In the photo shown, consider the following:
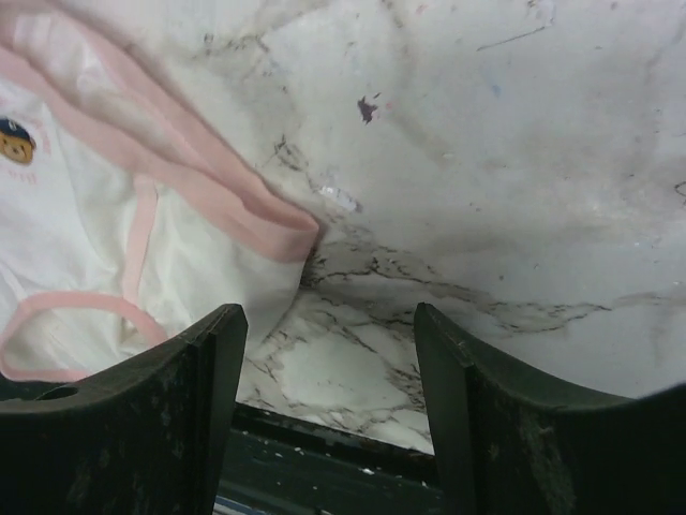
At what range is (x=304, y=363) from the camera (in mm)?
184

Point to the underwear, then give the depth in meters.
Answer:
(86, 215), 0.194 meters

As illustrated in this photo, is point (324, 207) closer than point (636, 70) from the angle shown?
No

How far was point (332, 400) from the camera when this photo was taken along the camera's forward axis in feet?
0.612

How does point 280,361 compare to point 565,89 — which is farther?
point 280,361

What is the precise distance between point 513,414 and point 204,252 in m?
0.147

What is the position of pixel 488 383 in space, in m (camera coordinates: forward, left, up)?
(0.077, -0.026, -0.023)

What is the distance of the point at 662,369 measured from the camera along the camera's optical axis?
0.133 metres

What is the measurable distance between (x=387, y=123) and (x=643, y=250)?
8.5 cm

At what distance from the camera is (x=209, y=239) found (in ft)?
0.572

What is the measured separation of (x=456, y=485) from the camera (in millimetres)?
96

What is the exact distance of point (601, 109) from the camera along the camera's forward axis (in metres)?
0.112

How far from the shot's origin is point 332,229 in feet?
0.502

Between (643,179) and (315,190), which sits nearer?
(643,179)

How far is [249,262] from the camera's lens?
172 mm

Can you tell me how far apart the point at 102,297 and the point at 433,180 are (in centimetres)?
17.7

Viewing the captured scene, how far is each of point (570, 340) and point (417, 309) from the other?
0.170 ft

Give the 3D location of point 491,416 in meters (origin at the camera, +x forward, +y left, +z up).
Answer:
(0.071, -0.025, -0.027)
